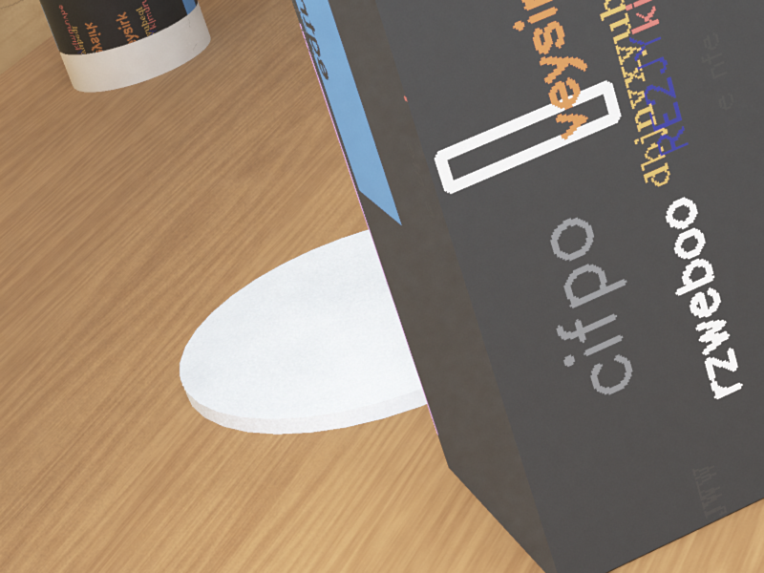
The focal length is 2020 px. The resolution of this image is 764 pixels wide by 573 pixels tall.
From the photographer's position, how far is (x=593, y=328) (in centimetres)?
34.9

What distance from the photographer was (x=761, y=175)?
351mm

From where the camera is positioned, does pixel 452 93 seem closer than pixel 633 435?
Yes

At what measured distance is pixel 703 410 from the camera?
1.186 feet

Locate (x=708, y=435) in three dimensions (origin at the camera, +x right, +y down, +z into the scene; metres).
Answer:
(0.059, 0.027, 0.363)

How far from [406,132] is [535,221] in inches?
1.05

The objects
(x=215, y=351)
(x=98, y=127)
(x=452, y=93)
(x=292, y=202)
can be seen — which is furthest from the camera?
(x=98, y=127)

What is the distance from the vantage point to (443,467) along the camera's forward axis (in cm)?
41.9

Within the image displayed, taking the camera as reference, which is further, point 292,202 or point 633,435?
point 292,202

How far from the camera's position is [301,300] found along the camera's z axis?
0.507m

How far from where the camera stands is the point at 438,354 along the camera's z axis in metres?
0.381

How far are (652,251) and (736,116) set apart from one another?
0.089 feet

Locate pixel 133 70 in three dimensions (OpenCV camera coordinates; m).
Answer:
(-0.091, -0.079, 0.736)

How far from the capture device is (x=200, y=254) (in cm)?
56.8

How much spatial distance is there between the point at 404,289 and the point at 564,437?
5.0 centimetres

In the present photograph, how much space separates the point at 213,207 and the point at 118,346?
8.3 centimetres

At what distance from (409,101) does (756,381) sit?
8.7 centimetres

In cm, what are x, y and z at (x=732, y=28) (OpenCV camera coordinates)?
(5.9, -4.3, 34.0)

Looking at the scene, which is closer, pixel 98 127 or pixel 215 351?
pixel 215 351

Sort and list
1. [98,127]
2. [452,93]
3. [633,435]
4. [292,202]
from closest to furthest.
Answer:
[452,93] < [633,435] < [292,202] < [98,127]

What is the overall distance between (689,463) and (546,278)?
4.8 centimetres

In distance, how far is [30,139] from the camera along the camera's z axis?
716mm

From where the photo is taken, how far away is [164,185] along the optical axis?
62.9 centimetres
